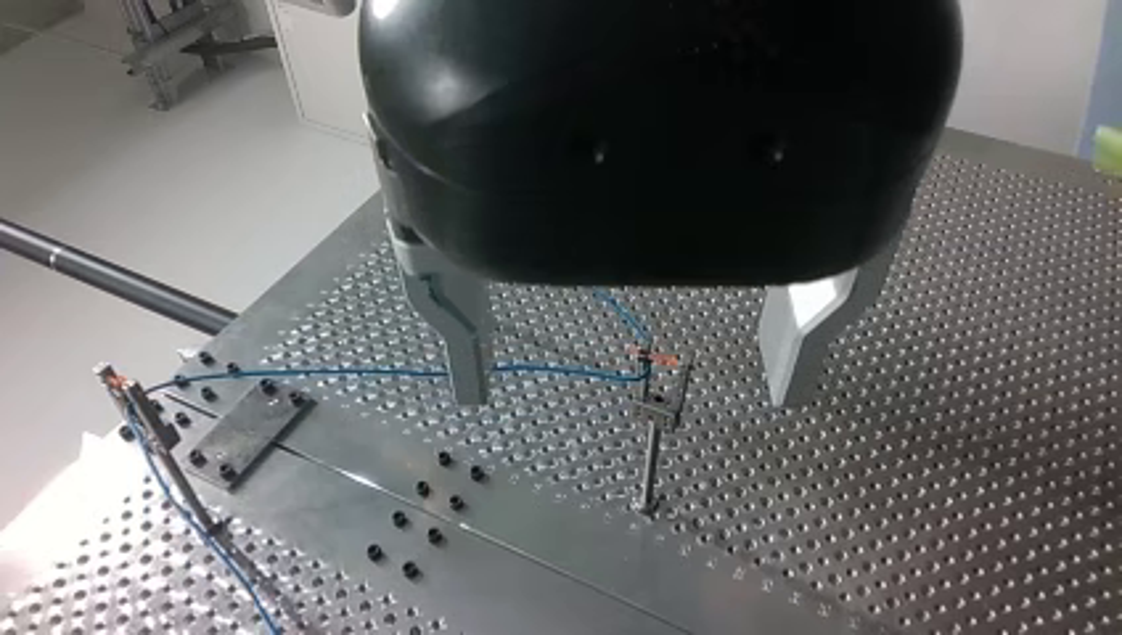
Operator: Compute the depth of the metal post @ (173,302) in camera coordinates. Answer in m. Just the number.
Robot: 0.796
